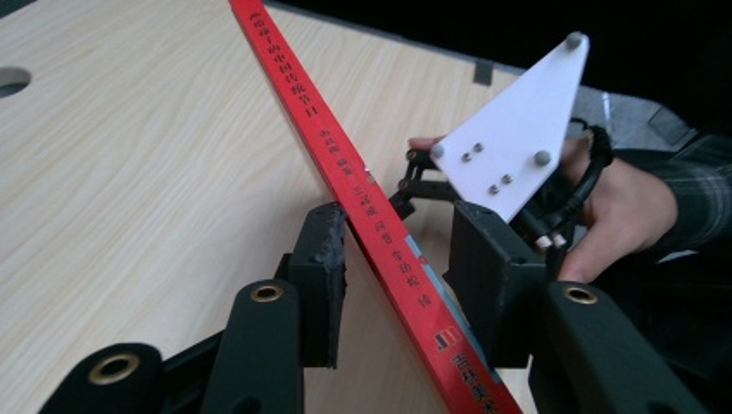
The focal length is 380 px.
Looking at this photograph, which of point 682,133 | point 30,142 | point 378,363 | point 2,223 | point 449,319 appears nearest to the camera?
point 449,319

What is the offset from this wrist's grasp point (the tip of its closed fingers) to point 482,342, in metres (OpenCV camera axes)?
(0.016, 0.023, -0.031)

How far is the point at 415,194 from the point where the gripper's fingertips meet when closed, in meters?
0.146

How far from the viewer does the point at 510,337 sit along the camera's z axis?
0.077 m

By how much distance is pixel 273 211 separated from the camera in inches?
11.58

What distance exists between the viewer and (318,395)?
0.222m

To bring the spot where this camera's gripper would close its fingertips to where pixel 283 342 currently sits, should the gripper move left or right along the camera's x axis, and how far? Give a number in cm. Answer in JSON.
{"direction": "left", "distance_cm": 2.2}

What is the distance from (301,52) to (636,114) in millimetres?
1678

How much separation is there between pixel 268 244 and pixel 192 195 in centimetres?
7.6

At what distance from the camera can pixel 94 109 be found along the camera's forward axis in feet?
1.109

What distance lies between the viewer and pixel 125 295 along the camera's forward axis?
0.242 metres

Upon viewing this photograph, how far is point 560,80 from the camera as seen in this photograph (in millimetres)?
168

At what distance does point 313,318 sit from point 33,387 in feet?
0.761

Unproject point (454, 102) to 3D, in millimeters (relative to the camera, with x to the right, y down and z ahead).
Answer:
(95, -112, 402)

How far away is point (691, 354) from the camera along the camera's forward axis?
29.1 cm

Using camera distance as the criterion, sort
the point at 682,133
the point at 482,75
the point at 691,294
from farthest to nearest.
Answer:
the point at 682,133
the point at 482,75
the point at 691,294

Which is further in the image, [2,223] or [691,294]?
[691,294]

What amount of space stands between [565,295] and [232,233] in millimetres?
251

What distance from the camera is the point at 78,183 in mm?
289

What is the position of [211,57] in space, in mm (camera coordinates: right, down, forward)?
(-166, -161, 401)

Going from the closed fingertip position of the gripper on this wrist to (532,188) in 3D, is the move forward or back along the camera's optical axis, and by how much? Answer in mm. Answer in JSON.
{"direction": "forward", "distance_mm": 52}

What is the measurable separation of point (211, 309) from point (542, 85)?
231 mm

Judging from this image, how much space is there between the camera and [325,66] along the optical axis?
41.6cm

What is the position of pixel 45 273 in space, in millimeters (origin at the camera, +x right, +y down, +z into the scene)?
(-211, 44, 245)

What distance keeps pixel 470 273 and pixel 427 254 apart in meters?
0.199

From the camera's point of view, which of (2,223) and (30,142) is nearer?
(2,223)
